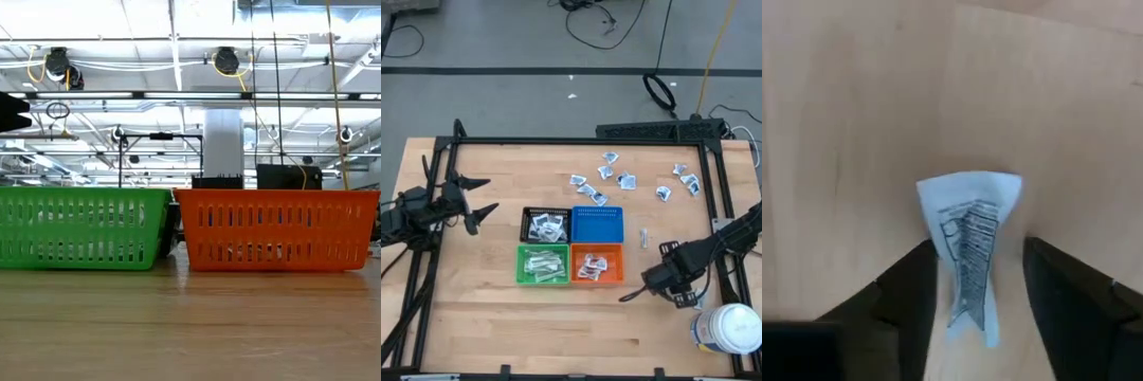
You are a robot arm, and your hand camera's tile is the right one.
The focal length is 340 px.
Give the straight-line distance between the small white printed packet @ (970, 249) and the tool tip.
0.7 cm
